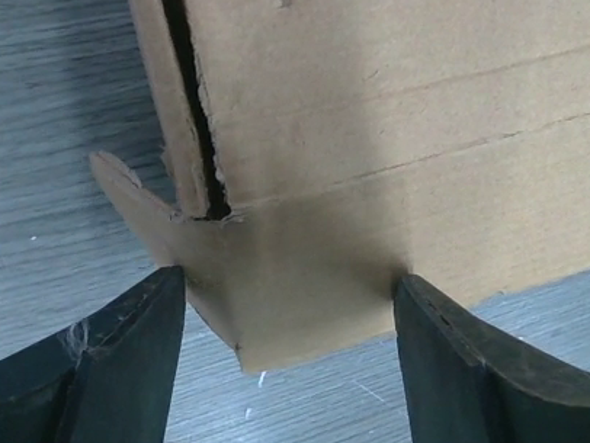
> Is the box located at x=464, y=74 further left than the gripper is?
no
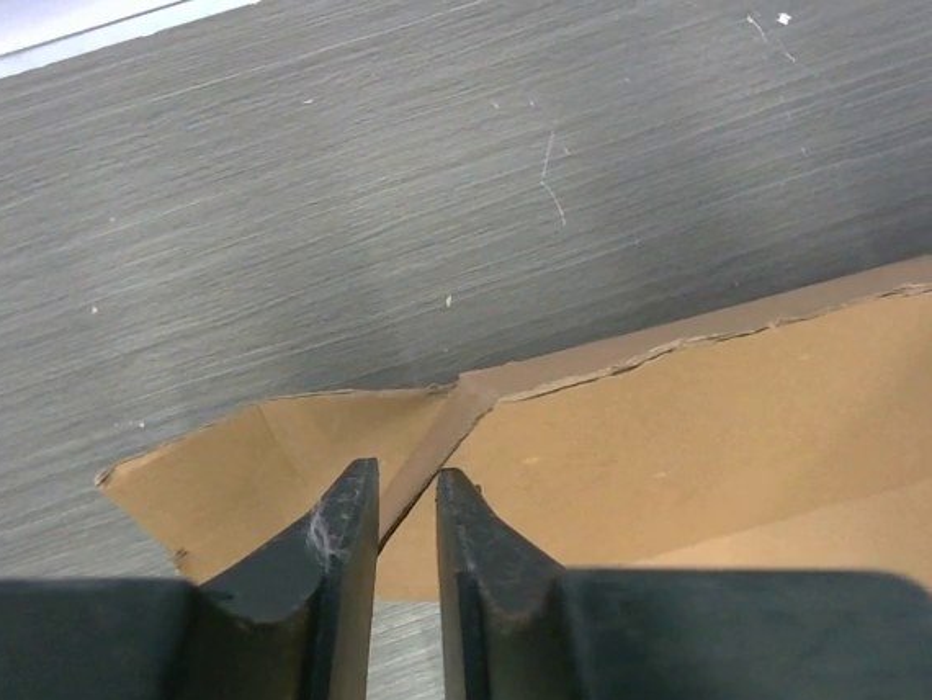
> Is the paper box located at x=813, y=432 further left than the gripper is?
no
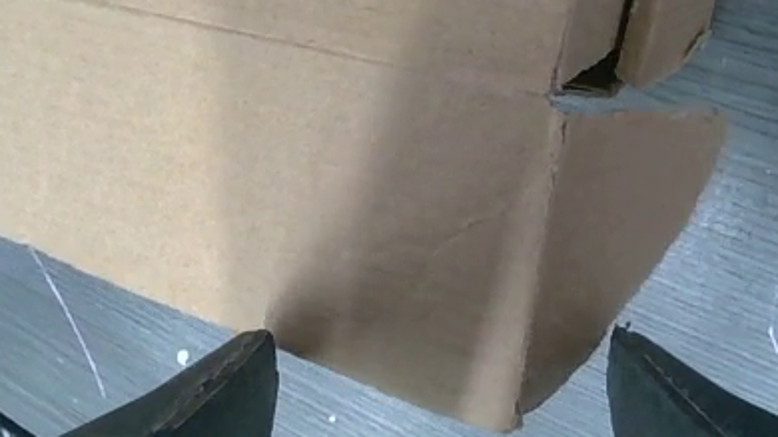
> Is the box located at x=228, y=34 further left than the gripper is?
yes
